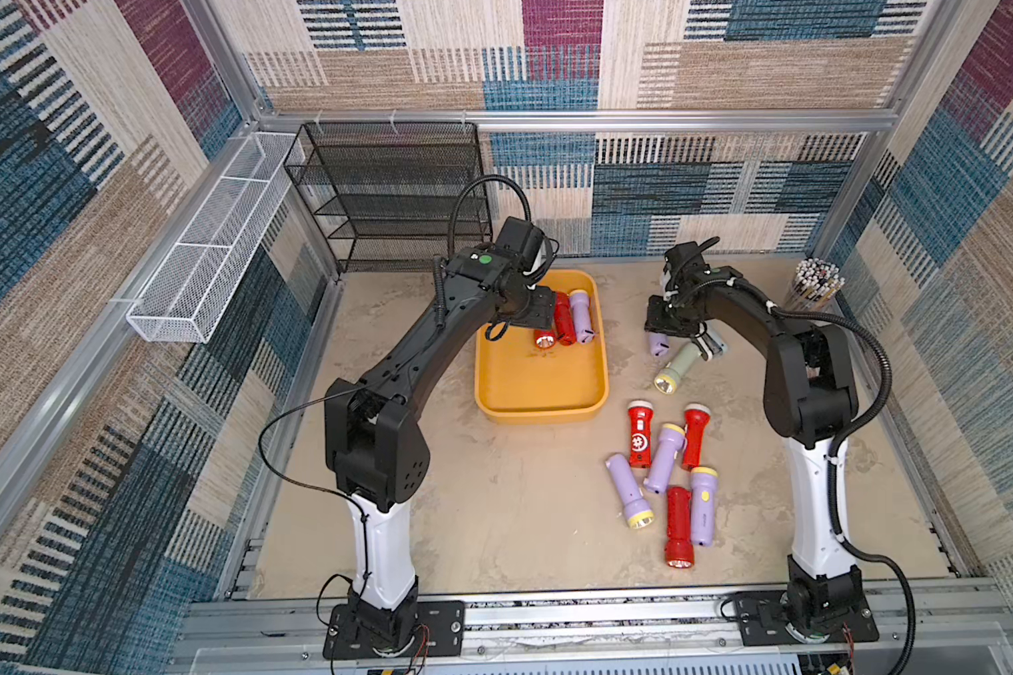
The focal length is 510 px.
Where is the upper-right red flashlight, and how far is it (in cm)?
(695, 418), 92.6 cm
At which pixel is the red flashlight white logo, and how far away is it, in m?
(640, 414), 0.934 m
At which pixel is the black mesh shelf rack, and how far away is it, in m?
(388, 194), 1.114 m
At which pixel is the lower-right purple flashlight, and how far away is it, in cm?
(704, 480), 84.4 cm
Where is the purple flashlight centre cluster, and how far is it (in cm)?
(670, 441), 89.8 cm
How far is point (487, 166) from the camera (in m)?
1.065
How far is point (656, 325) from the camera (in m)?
0.949
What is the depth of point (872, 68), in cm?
90.8
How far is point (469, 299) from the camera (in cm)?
59.0
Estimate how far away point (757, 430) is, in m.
0.948
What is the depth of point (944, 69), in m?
0.849
